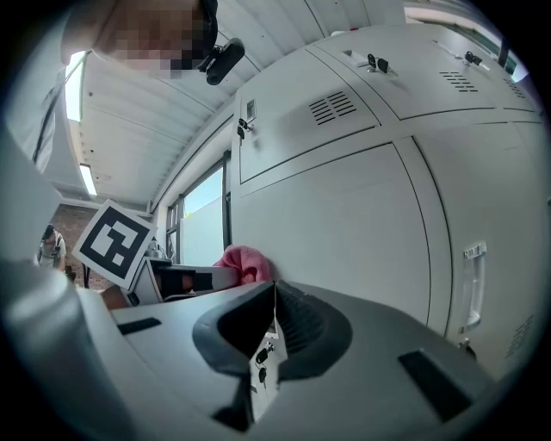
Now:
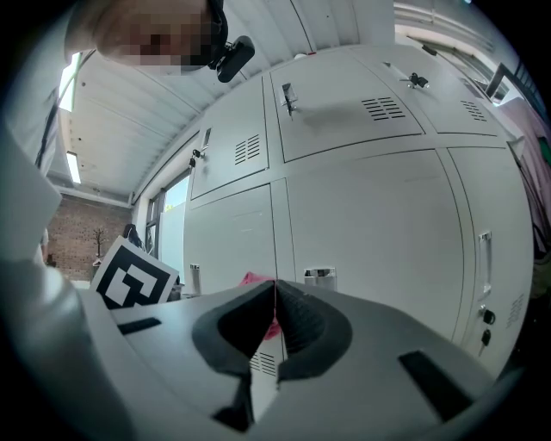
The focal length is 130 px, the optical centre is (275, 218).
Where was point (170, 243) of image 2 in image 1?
[193, 249]
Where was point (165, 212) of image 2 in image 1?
[185, 218]
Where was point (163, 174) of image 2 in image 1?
[180, 180]
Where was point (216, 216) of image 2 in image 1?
[301, 198]
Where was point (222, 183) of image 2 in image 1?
[301, 151]
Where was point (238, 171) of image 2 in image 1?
[329, 133]
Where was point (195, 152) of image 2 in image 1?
[240, 122]
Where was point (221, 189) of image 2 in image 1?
[302, 159]
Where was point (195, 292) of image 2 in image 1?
hidden
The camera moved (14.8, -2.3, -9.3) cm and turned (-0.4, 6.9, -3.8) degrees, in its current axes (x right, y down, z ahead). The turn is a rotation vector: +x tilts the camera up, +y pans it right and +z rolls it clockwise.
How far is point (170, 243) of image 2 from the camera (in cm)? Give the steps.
Same point in image 1: (193, 249)
Lens distortion: too large to triangulate
Estimated depth ≈ 178.8 cm
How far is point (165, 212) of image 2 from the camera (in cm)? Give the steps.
Same point in image 1: (185, 218)
Lens distortion: too large to triangulate
Estimated depth ≈ 204.0 cm
